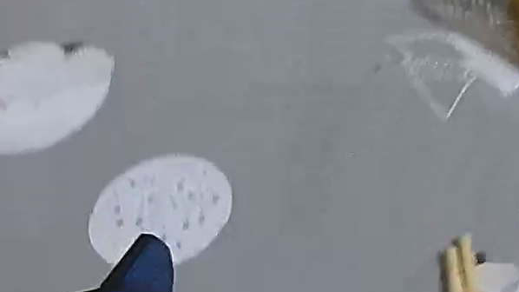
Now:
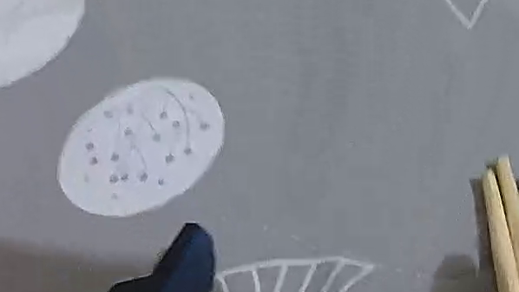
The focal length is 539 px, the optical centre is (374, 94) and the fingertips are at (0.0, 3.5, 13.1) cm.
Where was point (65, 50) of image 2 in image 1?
[92, 121]
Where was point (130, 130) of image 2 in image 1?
[152, 199]
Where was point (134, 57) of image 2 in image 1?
[154, 133]
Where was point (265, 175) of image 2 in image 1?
[265, 243]
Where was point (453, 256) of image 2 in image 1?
out of view
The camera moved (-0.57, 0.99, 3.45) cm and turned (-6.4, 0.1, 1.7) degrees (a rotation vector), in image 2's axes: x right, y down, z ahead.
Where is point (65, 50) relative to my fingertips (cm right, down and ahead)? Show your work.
Same point in image 1: (92, 121)
Lens distortion: too large to triangulate
Depth by eye ≈ 20.0 cm
Right of the camera ≈ -13.1 cm
Down from the camera ≈ -1.8 cm
Offset = (right, down, depth) - fingertips = (-13.1, -1.8, 20.0) - (0.0, 3.5, 13.1) = (-13.1, -5.3, 6.9) cm
Between the fingers? no
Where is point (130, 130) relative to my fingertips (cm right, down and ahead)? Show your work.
Same point in image 1: (152, 199)
Lens distortion: noticeable, but triangulation still works here
Without the rotation = (152, 199) rotated by (6.4, -0.1, -1.7) degrees = (157, 144)
Disparity in x = 157 - 130 = 27 px
Pixels from centre = 157 - 374 = -217 px
Depth = (focal length · move right - pixels from centre · move ahead) / disparity = (539 · (-0.57) - (-217) · 3.45) / 27 = (-307.23 - (-748.65)) / 27 = 441.42 / 27 = 16.3 cm
Right of the camera ≈ -8.0 cm
Down from the camera ≈ 1.2 cm
Offset = (right, down, depth) - fingertips = (-8.0, 1.2, 16.3) - (0.0, 3.5, 13.1) = (-8.0, -2.3, 3.2) cm
Between the fingers? no
